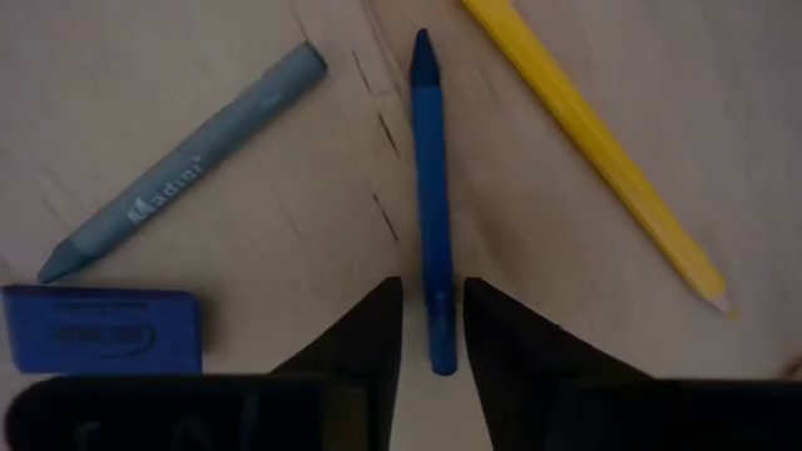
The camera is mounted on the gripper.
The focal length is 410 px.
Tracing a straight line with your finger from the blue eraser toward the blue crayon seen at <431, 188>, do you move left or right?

right

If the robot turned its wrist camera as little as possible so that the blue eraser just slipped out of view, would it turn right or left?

right

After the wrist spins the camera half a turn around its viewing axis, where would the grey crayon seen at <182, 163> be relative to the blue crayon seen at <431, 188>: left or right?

right

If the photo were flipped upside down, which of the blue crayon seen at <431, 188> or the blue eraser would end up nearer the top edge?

the blue eraser

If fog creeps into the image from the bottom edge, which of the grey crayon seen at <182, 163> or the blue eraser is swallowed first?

the blue eraser

